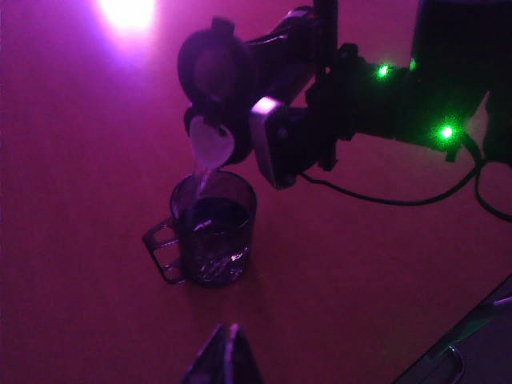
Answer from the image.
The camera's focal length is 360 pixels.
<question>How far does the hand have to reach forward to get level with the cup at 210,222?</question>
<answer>0.139m.</answer>
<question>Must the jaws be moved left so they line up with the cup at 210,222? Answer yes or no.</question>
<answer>Yes.</answer>
